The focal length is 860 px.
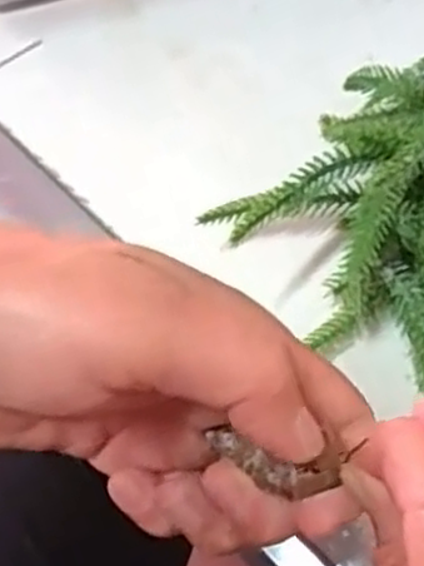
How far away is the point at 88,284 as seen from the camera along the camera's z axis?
19.2cm

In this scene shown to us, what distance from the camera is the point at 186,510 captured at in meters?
0.225

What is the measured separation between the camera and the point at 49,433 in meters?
0.232

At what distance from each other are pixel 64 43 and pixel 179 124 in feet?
0.201

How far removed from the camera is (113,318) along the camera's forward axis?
0.619 ft

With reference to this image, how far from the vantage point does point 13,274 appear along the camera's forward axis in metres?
0.192

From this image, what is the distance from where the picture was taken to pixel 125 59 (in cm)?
39.0

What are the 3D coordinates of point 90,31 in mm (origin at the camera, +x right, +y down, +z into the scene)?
(-50, -106, 395)

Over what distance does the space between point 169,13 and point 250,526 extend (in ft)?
0.831

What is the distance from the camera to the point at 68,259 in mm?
194

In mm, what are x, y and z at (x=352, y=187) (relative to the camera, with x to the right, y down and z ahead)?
(51, -34, 316)

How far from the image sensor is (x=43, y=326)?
7.40 inches

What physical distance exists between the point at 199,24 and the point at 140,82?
0.037 meters

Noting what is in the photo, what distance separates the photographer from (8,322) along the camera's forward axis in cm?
18.9

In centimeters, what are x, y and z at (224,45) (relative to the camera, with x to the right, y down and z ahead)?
(0.7, -10.1, 38.9)
